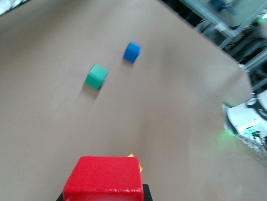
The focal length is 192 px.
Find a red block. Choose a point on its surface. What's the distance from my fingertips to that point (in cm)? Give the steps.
Where the fingertips would meet: pixel (107, 194), depth ≈ 16.4 cm
Red block: pixel (104, 198), depth ≈ 12.4 cm
Forward = object depth − fingertip depth = 12.4 − 16.4 = -4.0 cm
Right of the fingertips ≈ 0.1 cm
Down from the fingertips ≈ -1.2 cm
Distance = √(forward² + right² + down²) = √((-4.0)² + 0.1² + (-1.2)²) = 4.2 cm
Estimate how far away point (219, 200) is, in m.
0.633
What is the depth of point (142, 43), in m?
0.901
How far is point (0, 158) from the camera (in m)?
0.391
